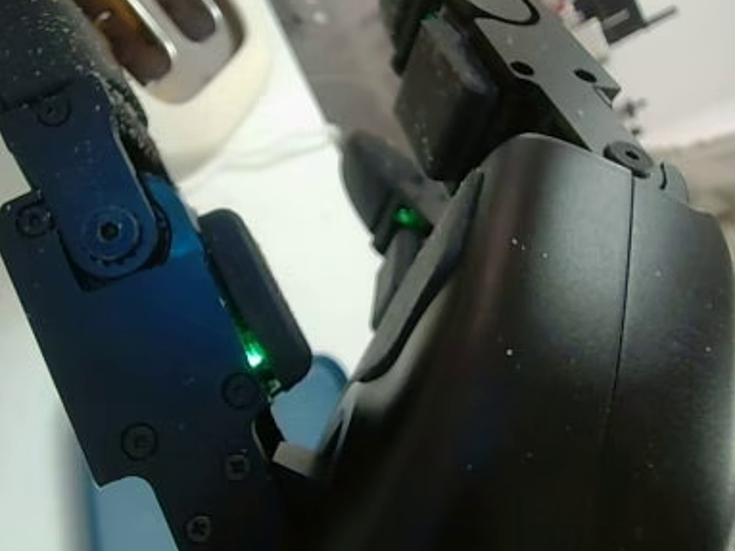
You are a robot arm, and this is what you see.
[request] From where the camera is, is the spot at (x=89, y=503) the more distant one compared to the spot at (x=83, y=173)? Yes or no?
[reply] Yes.
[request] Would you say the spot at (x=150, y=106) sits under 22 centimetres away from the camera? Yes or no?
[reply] Yes.
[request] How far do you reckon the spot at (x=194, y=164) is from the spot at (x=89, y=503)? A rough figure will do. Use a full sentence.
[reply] The 3D distance between the spot at (x=194, y=164) and the spot at (x=89, y=503) comes to 18 centimetres.
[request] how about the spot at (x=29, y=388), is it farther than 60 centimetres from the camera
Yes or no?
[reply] No.
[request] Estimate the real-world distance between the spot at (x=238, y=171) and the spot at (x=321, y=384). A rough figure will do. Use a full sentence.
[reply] The vector from the spot at (x=238, y=171) to the spot at (x=321, y=384) has a length of 20 centimetres.
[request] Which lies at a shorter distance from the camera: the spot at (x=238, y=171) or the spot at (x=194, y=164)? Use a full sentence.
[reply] Of the spot at (x=238, y=171) and the spot at (x=194, y=164), the camera is closer to the spot at (x=194, y=164).
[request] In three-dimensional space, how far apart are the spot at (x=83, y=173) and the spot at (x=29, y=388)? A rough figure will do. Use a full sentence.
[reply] Going straight from the spot at (x=83, y=173) to the spot at (x=29, y=388) covers 24 centimetres.
